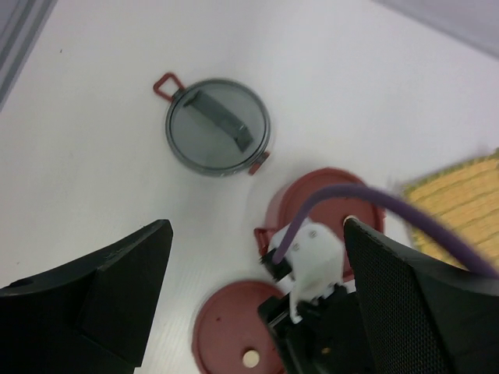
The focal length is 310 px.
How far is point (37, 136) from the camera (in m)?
0.395
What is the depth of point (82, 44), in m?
0.424
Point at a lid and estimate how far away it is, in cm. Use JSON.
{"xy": [217, 118], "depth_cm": 38.4}
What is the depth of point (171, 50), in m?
0.448
